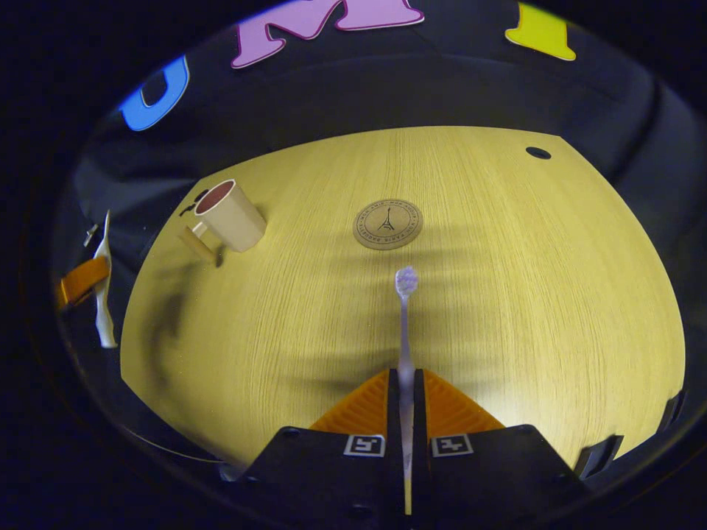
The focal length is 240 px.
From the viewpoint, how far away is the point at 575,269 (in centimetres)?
18.4

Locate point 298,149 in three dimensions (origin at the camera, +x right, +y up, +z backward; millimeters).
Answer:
(-147, 316, -507)

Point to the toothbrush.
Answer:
(405, 324)

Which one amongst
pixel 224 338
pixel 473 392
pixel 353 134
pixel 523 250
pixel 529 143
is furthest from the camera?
pixel 353 134

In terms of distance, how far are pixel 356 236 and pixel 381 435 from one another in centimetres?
25.6

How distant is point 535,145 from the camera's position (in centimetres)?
33.0

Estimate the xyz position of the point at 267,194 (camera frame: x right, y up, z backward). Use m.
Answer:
(-0.170, 0.151, -0.418)

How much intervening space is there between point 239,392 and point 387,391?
216 mm

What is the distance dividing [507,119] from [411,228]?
16.63 inches

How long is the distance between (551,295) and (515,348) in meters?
0.08

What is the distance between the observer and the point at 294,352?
23.3 cm

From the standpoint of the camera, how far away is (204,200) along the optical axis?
0.30 metres

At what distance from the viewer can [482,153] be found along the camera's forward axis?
0.34 m

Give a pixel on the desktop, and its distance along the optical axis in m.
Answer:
(550, 294), 0.183 m

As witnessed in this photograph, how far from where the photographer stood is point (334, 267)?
0.28 m

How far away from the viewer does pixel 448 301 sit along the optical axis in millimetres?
218

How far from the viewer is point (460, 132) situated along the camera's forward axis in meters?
0.40

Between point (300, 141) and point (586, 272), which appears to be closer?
point (586, 272)

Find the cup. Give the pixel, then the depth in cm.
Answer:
(230,215), 29.1 cm

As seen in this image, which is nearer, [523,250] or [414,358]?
[414,358]

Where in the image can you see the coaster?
[388,224]
